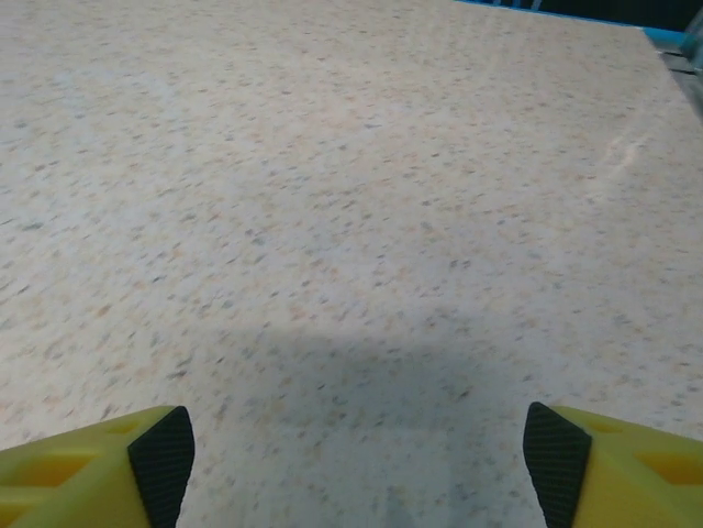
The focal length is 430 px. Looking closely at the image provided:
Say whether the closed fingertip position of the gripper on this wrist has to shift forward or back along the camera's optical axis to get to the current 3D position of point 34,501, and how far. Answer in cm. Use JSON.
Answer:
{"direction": "back", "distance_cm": 3.6}

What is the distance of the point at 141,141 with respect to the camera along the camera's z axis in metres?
0.233

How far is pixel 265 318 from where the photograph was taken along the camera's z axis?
18.3 centimetres

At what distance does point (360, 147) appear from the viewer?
0.823ft

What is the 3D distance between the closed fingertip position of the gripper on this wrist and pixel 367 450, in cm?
7.3

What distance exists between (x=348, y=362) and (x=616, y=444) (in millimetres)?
116

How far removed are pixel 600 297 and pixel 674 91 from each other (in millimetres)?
233

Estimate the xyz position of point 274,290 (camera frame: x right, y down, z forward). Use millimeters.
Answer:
(-35, 10, 191)

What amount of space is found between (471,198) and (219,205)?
0.135m

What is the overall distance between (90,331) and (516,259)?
7.74 inches

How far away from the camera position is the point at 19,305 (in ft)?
0.567

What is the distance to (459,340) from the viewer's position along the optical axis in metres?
0.188

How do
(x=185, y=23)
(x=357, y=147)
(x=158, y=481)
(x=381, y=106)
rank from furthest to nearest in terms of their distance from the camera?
(x=185, y=23), (x=381, y=106), (x=357, y=147), (x=158, y=481)

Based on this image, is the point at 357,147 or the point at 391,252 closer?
the point at 391,252

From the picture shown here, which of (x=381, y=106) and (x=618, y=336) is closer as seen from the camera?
(x=618, y=336)

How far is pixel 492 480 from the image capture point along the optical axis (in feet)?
0.517

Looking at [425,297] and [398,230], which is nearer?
[425,297]

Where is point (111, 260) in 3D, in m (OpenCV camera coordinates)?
(-0.107, -0.004, 0.190)

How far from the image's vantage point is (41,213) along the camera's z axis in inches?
7.83

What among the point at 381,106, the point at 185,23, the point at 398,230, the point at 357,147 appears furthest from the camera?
the point at 185,23

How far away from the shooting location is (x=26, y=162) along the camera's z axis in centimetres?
21.5

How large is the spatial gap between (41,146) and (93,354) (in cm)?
12.8

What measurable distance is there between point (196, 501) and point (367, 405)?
6.8 centimetres

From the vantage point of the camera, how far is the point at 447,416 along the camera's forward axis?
169 mm

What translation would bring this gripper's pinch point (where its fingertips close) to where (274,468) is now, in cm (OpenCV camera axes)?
(-2.9, 3.6, 5.8)

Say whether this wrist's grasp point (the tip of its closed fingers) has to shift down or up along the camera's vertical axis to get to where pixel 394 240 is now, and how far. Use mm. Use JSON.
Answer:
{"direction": "up", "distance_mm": 49}

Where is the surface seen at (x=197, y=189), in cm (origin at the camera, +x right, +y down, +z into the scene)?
(-7.9, -4.0, 21.8)
